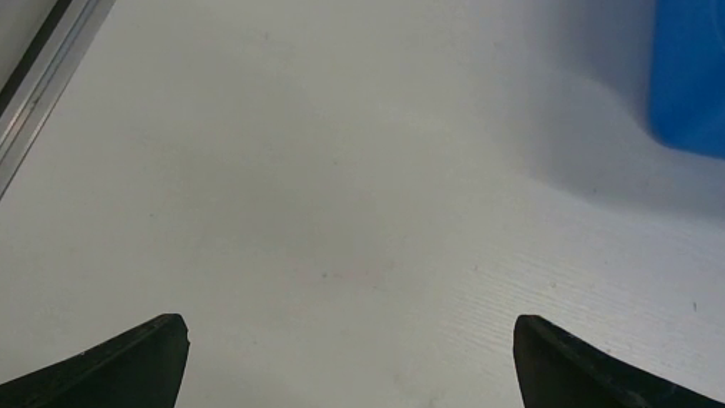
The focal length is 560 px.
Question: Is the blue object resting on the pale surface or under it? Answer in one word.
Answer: On

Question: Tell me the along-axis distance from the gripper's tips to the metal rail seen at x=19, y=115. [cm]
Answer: 22.8 cm.

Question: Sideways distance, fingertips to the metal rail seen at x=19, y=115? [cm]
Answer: Left: 23.2 cm.

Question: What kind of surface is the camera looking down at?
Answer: A scuffed, off-white flat surface

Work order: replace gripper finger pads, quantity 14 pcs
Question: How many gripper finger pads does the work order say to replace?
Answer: The work order says to replace 14 pieces.

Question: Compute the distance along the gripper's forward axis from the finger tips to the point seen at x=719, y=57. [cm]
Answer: 16.3 cm.

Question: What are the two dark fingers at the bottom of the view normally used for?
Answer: They are used to grip and pick things up.

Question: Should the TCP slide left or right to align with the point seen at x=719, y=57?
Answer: Right.

